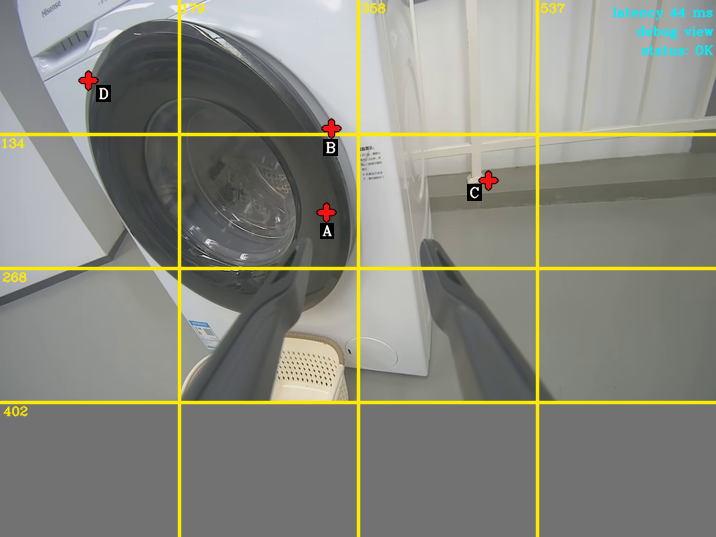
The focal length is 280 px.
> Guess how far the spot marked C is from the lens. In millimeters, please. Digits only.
1094
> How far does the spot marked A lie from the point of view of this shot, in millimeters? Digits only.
348
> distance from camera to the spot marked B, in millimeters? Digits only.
338
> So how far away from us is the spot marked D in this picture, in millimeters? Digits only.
401
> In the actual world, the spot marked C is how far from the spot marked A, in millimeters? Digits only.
942
